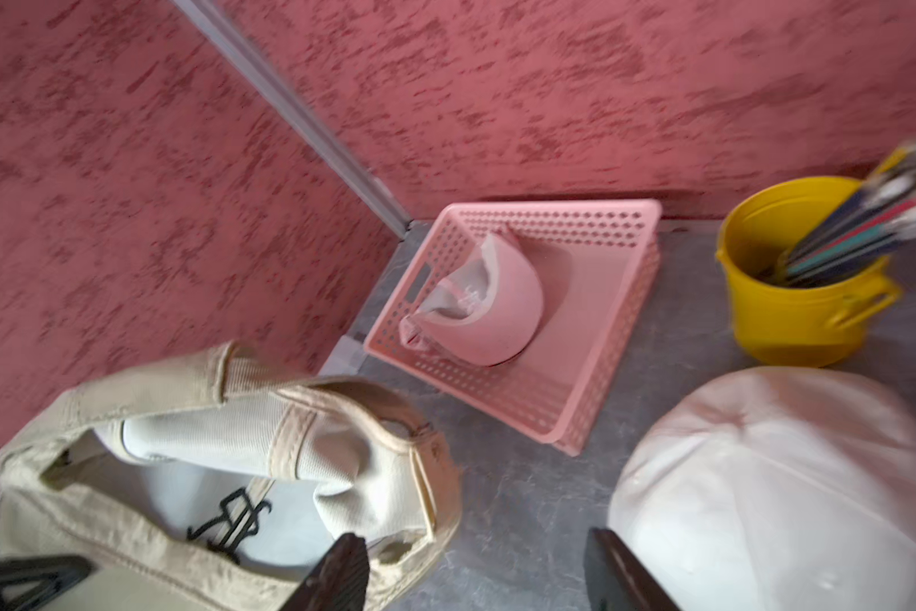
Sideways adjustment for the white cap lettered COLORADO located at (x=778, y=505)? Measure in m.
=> About 0.164 m right.
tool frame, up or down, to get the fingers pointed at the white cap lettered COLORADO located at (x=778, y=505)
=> Shift down.
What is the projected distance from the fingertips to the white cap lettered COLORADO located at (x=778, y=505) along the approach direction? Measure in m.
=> 0.085 m in the pointing direction.
